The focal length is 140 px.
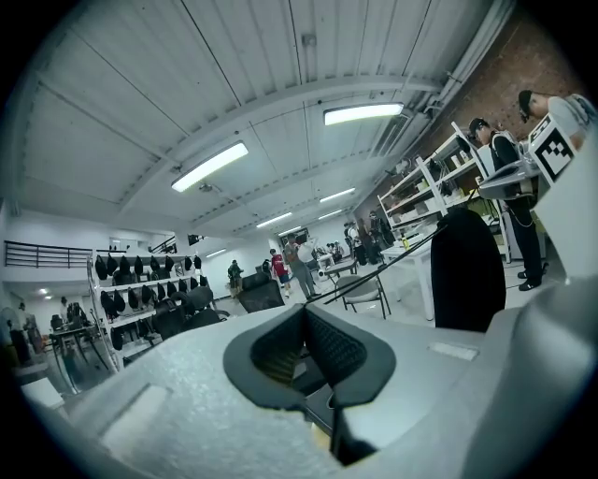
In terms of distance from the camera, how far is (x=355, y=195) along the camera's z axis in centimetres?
444.3

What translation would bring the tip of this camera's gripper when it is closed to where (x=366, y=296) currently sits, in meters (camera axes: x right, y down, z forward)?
(0.737, 0.641, 1.335)

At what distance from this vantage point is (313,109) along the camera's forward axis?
154.0cm

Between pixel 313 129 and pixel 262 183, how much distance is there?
1.596 metres

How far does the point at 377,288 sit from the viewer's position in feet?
4.594

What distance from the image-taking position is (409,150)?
2.554m

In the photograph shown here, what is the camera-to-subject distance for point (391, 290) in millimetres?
2117

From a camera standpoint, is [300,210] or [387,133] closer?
[387,133]

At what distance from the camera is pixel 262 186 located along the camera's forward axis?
121.62 inches

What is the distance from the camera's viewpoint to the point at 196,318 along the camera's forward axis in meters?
0.656

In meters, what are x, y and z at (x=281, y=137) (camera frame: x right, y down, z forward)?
(-0.294, -1.491, 1.887)

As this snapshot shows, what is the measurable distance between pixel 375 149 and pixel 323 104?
1909 mm

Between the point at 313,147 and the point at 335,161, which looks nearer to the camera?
the point at 313,147

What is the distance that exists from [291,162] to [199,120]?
69.31 inches

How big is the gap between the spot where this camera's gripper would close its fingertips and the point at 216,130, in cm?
188.0

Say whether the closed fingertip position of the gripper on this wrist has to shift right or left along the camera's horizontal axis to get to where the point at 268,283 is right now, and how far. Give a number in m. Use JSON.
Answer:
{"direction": "left", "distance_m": 0.421}

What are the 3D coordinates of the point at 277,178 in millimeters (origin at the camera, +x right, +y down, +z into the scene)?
(-532, -1260, 2982)

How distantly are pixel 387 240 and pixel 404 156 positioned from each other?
2344 millimetres

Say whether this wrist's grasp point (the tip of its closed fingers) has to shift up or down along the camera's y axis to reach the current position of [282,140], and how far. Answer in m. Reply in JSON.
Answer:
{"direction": "up", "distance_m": 1.535}

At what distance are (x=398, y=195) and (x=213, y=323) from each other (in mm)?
4497

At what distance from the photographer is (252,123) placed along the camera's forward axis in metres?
1.470

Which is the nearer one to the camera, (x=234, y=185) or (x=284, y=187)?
(x=234, y=185)

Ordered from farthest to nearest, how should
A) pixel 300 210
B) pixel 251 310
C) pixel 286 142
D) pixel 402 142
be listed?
pixel 300 210 > pixel 402 142 > pixel 286 142 > pixel 251 310

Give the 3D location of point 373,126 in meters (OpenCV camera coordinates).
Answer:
(1.345, -2.019, 2.078)

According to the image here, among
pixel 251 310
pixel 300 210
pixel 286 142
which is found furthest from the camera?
pixel 300 210

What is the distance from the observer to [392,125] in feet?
6.263

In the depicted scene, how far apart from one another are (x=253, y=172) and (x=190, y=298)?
2.463 metres
